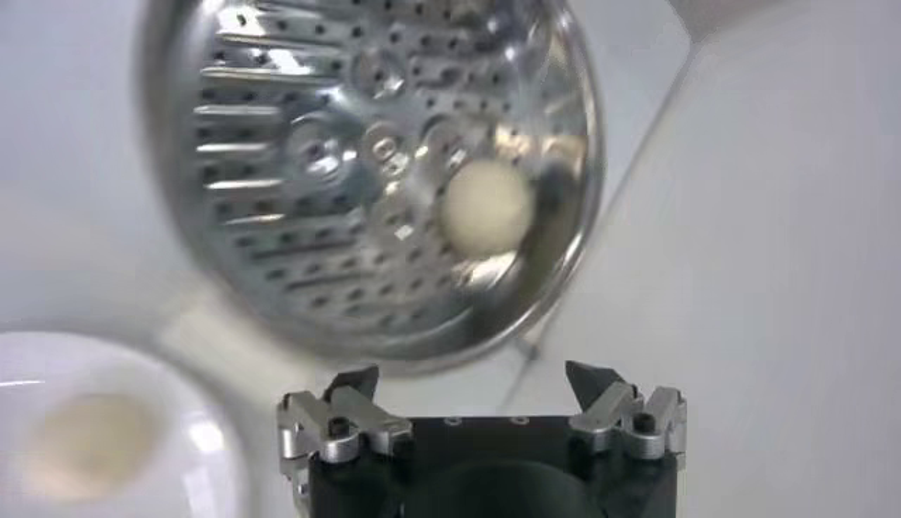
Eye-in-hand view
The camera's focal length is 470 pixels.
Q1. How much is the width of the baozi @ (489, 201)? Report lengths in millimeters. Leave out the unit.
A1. 69

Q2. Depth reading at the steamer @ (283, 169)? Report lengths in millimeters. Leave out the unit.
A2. 303

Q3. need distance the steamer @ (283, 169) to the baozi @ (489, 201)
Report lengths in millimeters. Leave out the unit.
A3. 142

